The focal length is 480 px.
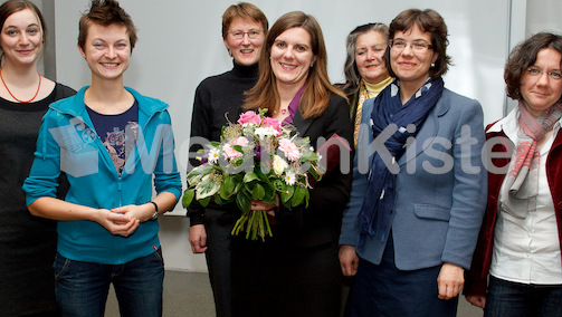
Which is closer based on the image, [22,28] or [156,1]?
[22,28]

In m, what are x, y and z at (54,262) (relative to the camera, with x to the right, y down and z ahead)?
(-0.95, 0.44, 2.04)

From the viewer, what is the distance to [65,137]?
1826mm

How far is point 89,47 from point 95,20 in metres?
0.11

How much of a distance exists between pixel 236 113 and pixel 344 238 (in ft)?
2.37

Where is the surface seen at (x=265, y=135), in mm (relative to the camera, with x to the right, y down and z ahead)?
(-54, -79, 1658)

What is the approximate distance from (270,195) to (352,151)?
1.50 ft

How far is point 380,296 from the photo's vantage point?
1.94 metres

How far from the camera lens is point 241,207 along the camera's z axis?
1.69 m

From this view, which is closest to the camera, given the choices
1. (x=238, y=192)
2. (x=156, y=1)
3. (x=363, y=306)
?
(x=238, y=192)

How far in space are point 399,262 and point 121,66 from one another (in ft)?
4.35

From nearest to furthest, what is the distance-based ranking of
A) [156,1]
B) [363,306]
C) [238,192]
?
1. [238,192]
2. [363,306]
3. [156,1]

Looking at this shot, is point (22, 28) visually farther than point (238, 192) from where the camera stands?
Yes

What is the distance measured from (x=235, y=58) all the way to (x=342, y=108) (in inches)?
26.4

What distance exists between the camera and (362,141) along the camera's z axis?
2030 mm

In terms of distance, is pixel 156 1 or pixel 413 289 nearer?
pixel 413 289

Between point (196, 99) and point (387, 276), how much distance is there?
3.89 feet

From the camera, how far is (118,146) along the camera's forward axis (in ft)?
6.12

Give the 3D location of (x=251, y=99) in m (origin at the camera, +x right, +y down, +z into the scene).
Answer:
(-0.12, -0.25, 2.08)

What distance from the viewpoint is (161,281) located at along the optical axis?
1.97 meters

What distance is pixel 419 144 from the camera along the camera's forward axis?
1.85 metres

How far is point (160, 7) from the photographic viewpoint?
3886 millimetres

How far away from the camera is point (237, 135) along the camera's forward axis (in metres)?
1.72
